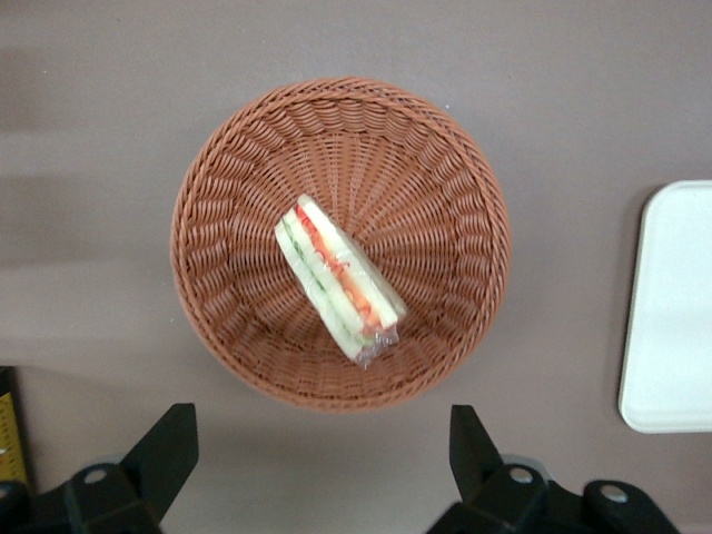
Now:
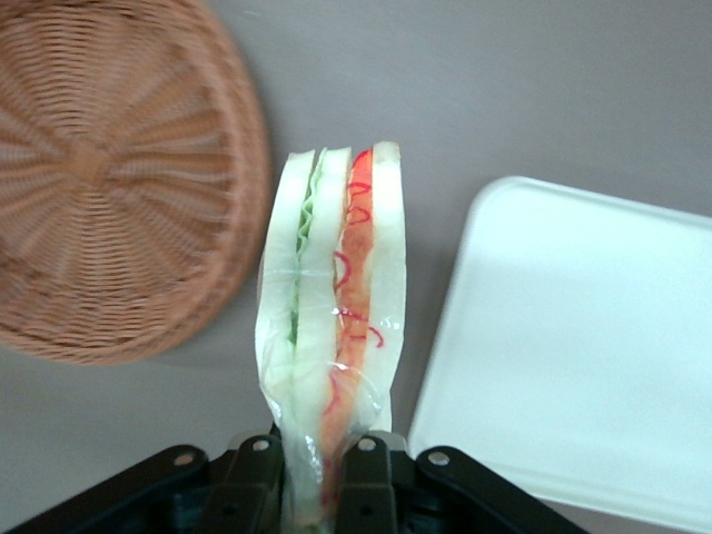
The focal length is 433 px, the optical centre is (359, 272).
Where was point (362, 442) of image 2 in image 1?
on the gripper
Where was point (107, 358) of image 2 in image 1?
[397, 400]
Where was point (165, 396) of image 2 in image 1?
[413, 423]
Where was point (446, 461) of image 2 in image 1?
on the gripper
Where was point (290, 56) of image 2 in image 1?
[485, 131]
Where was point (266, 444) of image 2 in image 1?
on the gripper
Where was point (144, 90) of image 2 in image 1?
[380, 184]
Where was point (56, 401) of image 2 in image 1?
[321, 449]
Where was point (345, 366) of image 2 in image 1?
out of view
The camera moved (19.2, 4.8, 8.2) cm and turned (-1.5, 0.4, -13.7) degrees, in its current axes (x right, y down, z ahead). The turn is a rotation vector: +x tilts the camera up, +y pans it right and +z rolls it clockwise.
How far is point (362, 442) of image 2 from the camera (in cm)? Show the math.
In image 1: it moves with the camera, so can't triangulate
Depth by eye ≈ 11.8 cm
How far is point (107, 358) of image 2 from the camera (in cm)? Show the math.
In image 1: (397, 400)
Lens distortion: small
Without the rotation = (397, 400) rotated by (1.5, -0.4, 13.7) degrees = (364, 393)
Shift in x = 364 - 107 = 257 px
Pixels from centre = 364 - 359 = 5 px
Depth = (focal length * move right - pixels from centre * move ahead) / shift = (433 * 19.2 - 5 * 8.2) / 257 = (8313.6 - 41) / 257 = 8272.6 / 257 = 32.2 cm
